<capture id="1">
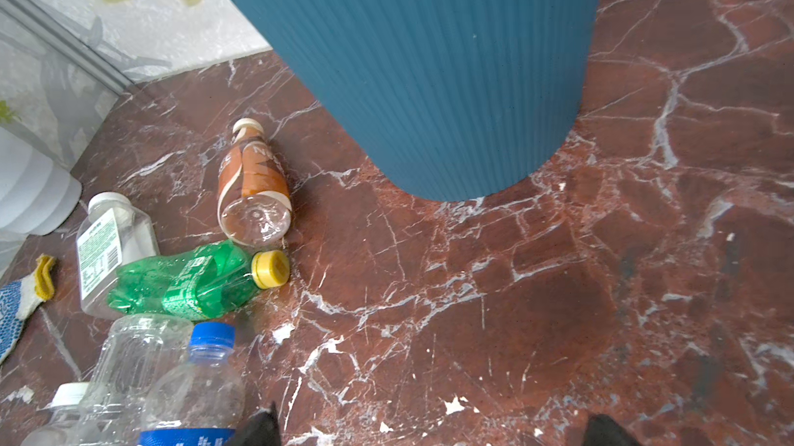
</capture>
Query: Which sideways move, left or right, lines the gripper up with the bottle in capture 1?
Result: left
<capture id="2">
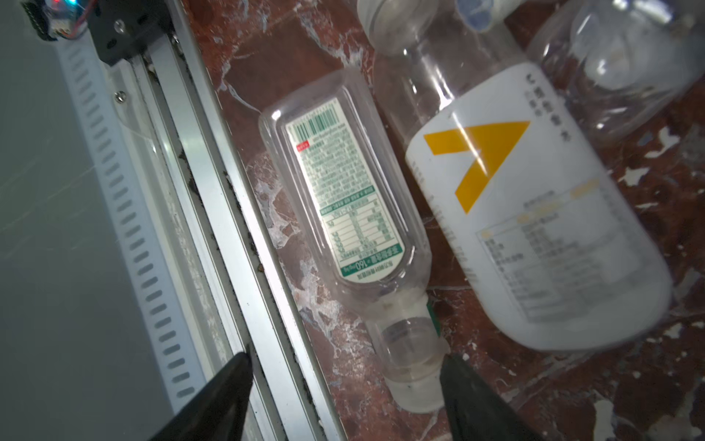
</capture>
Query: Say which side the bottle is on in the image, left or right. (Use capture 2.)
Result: right
